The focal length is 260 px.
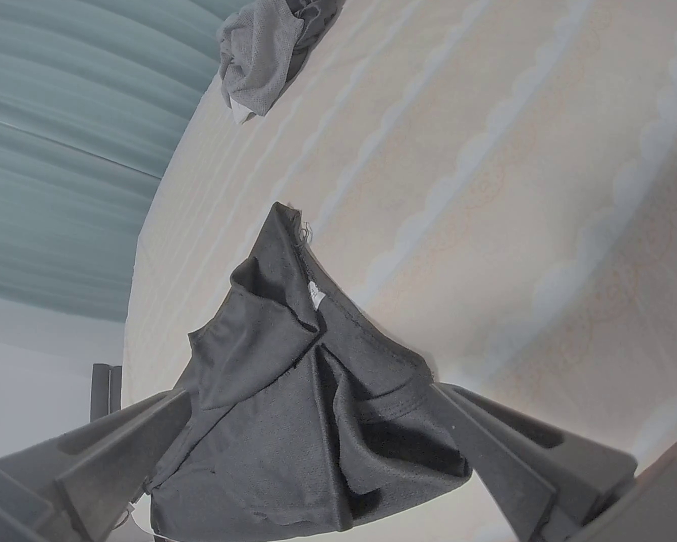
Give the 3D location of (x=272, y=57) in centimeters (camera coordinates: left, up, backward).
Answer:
(8.0, 28.6, -28.0)

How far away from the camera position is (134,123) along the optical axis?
3.508 feet

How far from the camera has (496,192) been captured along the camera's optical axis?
121 millimetres

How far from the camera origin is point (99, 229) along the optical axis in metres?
1.360

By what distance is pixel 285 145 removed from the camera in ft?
0.898

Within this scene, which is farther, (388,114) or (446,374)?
(388,114)

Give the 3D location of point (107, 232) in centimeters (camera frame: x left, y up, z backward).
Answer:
(162.0, 26.4, -141.0)

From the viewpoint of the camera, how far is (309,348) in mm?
180

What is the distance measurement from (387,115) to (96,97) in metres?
1.673

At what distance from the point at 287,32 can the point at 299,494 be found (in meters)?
0.479

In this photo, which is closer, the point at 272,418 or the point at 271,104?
the point at 272,418

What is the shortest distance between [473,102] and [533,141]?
0.048 metres

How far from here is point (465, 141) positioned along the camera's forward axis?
5.39 inches

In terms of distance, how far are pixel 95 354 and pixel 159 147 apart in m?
1.895

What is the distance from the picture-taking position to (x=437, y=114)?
0.500 ft

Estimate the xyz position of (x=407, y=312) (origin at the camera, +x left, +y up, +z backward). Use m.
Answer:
(-0.038, -0.023, -0.143)

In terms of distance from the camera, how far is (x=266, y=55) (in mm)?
275

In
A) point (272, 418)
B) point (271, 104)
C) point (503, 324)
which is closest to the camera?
point (503, 324)

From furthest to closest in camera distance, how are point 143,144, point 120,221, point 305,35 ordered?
point 120,221 > point 143,144 > point 305,35

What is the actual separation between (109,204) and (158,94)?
0.801 m

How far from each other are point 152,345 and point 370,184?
1.979ft

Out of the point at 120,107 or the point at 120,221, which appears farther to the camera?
the point at 120,221

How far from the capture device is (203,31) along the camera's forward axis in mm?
917
